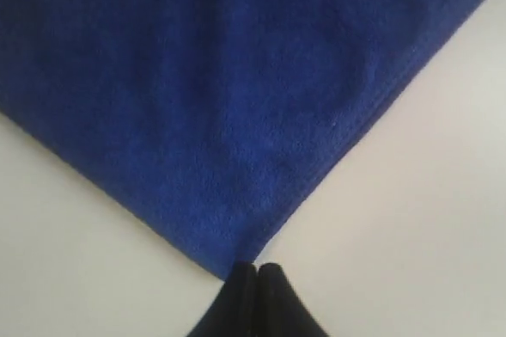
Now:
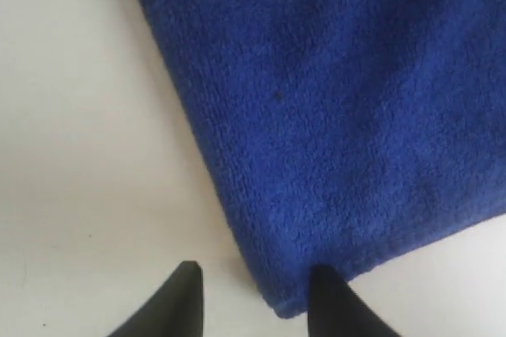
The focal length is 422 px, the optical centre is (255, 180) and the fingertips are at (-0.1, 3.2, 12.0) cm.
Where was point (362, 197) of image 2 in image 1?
[246, 190]
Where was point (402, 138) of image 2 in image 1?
[248, 145]
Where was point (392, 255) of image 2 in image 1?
[287, 214]
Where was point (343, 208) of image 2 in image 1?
[238, 202]
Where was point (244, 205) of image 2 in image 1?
[174, 230]
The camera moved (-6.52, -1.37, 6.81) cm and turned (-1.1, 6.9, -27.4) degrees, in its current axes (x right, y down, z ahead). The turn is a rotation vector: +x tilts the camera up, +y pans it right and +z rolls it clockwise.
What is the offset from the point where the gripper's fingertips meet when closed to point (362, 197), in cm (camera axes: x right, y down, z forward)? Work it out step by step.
Match in image 1: (246, 190)
Lens distortion: small
Without the rotation = (246, 190) rotated by (1.1, -6.9, 27.4) degrees = (195, 165)
Disparity in x = 195 − 362 = -167 px
Pixels from centre = 195 − 255 = -60 px
Depth = (focal length × move right − pixels from centre × move ahead) / disparity = (422 × (-6.52) − (-60) × 6.81) / (-167) = (-2751.44 − (-408.6)) / (-167) = -2342.84 / (-167) = 14.0 cm
Right of the camera = (x − centre x) × depth / focal length = (362 − 255) × 14.0 / 422 = 3.5 cm
Down from the camera = (y − centre y) × depth / focal length = (197 − 180) × 14.0 / 422 = 0.6 cm
Offset = (right, down, depth) − fingertips = (3.5, 0.6, 14.0) − (-0.1, 3.2, 12.0) = (3.6, -2.6, 2.0) cm
Would closing now pinch that exact spot? no
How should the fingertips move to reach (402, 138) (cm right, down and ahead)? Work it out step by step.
Match in image 1: (248, 145)
Lens distortion: small
Without the rotation = (248, 145) rotated by (1.1, -6.9, 27.4) degrees = (218, 126)
Disparity in x = 218 − 402 = -184 px
Pixels from centre = 218 − 255 = -37 px
Depth = (focal length × move right − pixels from centre × move ahead) / disparity = (422 × (-6.52) − (-37) × 6.81) / (-184) = (-2751.44 − (-251.97)) / (-184) = -2499.47 / (-184) = 13.6 cm
Right of the camera = (x − centre x) × depth / focal length = (402 − 255) × 13.6 / 422 = 4.7 cm
Down from the camera = (y − centre y) × depth / focal length = (138 − 180) × 13.6 / 422 = -1.4 cm
Offset = (right, down, depth) − fingertips = (4.7, -1.4, 13.6) − (-0.1, 3.2, 12.0) = (4.8, -4.6, 1.6) cm
Would closing now pinch that exact spot? no
